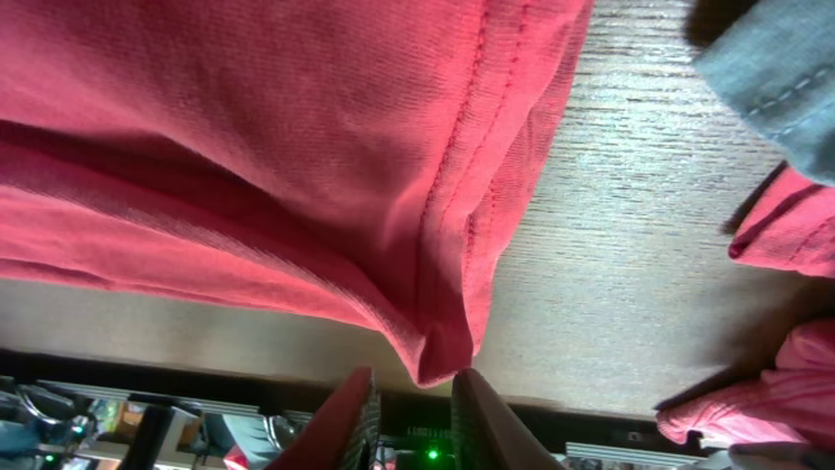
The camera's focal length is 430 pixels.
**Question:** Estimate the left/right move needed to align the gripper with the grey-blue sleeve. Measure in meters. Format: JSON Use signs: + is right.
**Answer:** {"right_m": 0.058}

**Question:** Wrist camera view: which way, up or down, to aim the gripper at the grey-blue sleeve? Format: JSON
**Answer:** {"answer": "up"}

